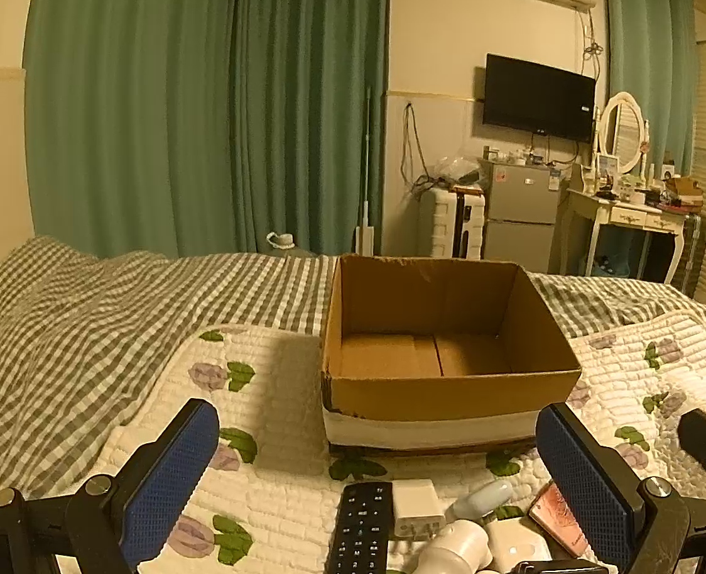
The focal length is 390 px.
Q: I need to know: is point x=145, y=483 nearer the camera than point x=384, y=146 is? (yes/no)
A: yes
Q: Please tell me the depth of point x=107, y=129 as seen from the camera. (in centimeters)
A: about 105.3 centimetres
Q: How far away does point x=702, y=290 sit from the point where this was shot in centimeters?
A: about 175.2 centimetres
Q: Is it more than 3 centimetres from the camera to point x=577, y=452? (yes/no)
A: yes
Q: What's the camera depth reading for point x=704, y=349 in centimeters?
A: about 39.5 centimetres
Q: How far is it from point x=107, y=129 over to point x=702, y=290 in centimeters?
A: about 324.6 centimetres
